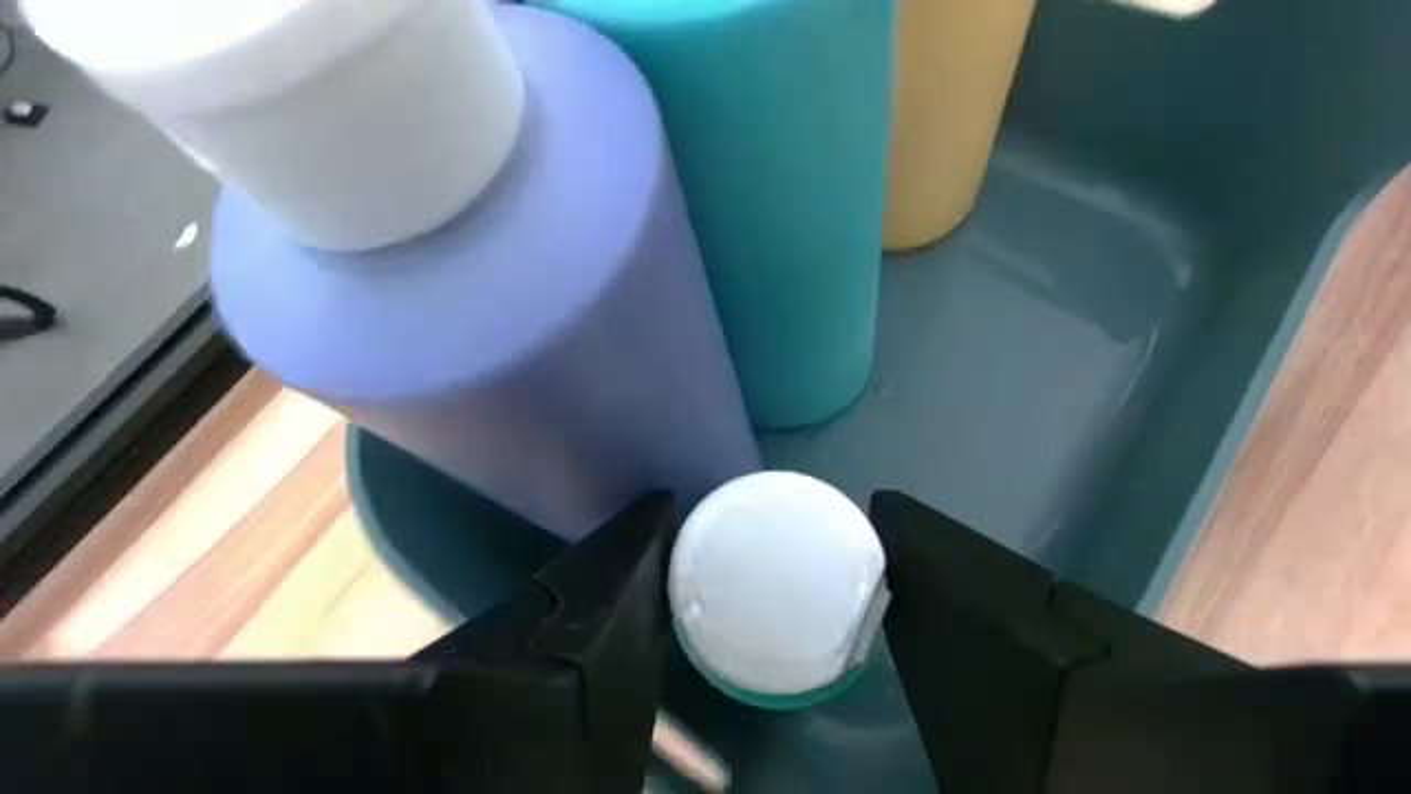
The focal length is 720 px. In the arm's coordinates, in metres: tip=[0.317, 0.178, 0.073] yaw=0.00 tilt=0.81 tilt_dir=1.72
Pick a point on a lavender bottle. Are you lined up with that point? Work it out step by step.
Lavender bottle: pixel (475, 309)
Where the gripper would land, going straight down: (777, 527)
Error right in the image ≈ -0.022 m
Error up in the image ≈ 0.005 m
Image right, in the arm's axes = (cos(yaw), sin(yaw)) = (cos(0.00), sin(0.00)) = (1.000, 0.000)
Image up, in the arm's axes = (-sin(yaw), cos(yaw)) = (0.000, 1.000)
Move = error right * image right + error up * image up = -0.022 * (1.000, 0.000) + 0.005 * (0.000, 1.000) = (-0.022, 0.005) m
Goal = tip + move = (0.317, 0.178) + (-0.022, 0.005) = (0.295, 0.183) m
Length of the move = sqrt((-0.022)^2 + 0.005^2) = 0.023 m
Lined up (within 0.02 m)? 0.023 >= 0.02, so no
